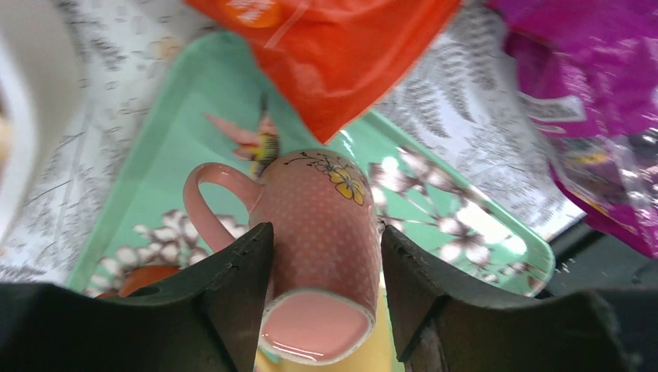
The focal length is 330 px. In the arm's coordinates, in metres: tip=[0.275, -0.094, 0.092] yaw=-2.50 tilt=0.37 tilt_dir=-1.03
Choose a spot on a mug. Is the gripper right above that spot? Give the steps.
Mug: pixel (309, 195)
Where the gripper would land: (325, 231)
Gap right in the image ≈ -0.007 m
Gap up in the image ≈ 0.013 m
Image right, in the arm's axes = (cos(yaw), sin(yaw)) = (cos(-2.50), sin(-2.50)) = (-0.801, -0.598)
Image up, in the arm's axes = (-sin(yaw), cos(yaw)) = (0.598, -0.801)
Move = gap right * image right + gap up * image up = -0.007 * (-0.801, -0.598) + 0.013 * (0.598, -0.801) = (0.013, -0.006) m
New position = tip + move = (0.275, -0.094) + (0.013, -0.006) = (0.288, -0.100) m
Distance to move = sqrt(0.013^2 + (-0.006)^2) = 0.014 m
Lined up (within 0.02 m)? 0.014 < 0.02, so yes
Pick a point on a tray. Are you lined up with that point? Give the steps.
Tray: pixel (431, 203)
Where the gripper would land: (325, 231)
Gap right in the image ≈ 0.077 m
Gap up in the image ≈ -0.035 m (as if seen from straight overhead; perspective puts the point's pixel above the landing spot)
Image right, in the arm's axes = (cos(yaw), sin(yaw)) = (cos(-2.50), sin(-2.50)) = (-0.801, -0.598)
Image up, in the arm's axes = (-sin(yaw), cos(yaw)) = (0.598, -0.801)
Move = gap right * image right + gap up * image up = 0.077 * (-0.801, -0.598) + (-0.035) * (0.598, -0.801) = (-0.083, -0.018) m
New position = tip + move = (0.275, -0.094) + (-0.083, -0.018) = (0.192, -0.112) m
Distance to move = sqrt((-0.083)^2 + (-0.018)^2) = 0.085 m
Lined up (within 0.02 m)? 0.085 >= 0.02, so no
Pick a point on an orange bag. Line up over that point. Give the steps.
Orange bag: pixel (337, 48)
Where the gripper would land: (325, 231)
Gap right in the image ≈ 0.007 m
Gap up in the image ≈ 0.071 m
Image right, in the arm's axes = (cos(yaw), sin(yaw)) = (cos(-2.50), sin(-2.50)) = (-0.801, -0.598)
Image up, in the arm's axes = (-sin(yaw), cos(yaw)) = (0.598, -0.801)
Move = gap right * image right + gap up * image up = 0.007 * (-0.801, -0.598) + 0.071 * (0.598, -0.801) = (0.037, -0.061) m
New position = tip + move = (0.275, -0.094) + (0.037, -0.061) = (0.312, -0.155) m
Distance to move = sqrt(0.037^2 + (-0.061)^2) = 0.071 m
Lined up before moving (within 0.02 m)? 0.071 >= 0.02, so no
